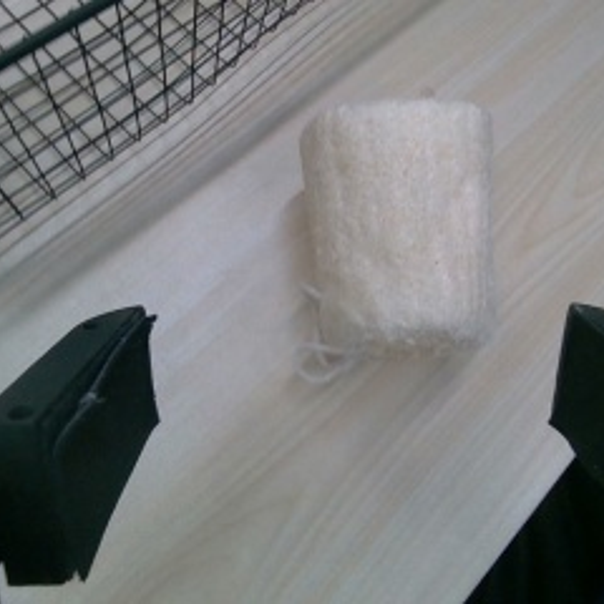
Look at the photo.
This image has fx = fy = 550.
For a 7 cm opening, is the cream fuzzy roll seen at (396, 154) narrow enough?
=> yes
